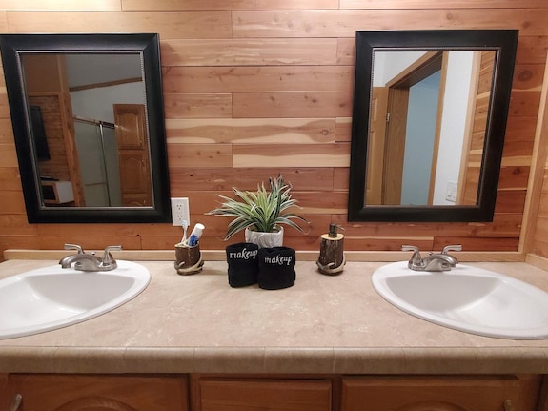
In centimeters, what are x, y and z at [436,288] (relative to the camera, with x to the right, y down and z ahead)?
(61, 31, 94)

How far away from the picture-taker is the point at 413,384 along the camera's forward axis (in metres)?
0.59

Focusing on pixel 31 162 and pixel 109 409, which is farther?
pixel 31 162

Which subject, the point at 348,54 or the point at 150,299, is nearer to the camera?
the point at 150,299

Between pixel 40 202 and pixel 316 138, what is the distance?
1.17 m

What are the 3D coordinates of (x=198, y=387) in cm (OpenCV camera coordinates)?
(-18, 43, 62)

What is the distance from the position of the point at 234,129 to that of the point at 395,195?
2.30 ft

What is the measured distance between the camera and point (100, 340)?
2.04 ft

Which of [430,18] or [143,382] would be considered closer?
[143,382]

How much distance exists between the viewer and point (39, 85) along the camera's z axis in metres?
1.01

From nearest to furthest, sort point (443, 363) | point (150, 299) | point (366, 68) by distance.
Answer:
point (443, 363), point (150, 299), point (366, 68)

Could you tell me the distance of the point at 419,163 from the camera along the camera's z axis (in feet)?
3.27

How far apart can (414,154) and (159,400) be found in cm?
112

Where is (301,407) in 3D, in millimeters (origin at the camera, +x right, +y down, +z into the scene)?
(67, 482, 613)

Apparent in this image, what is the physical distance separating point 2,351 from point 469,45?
1.66m

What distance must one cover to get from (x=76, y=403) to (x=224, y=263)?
1.85 ft

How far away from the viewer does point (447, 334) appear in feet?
2.03

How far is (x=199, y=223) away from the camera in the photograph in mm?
1074

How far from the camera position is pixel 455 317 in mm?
904

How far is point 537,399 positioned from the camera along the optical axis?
1.97ft

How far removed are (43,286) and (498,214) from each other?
1.79 m

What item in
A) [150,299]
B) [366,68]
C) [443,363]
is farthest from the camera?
[366,68]

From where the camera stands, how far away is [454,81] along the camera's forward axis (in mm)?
962
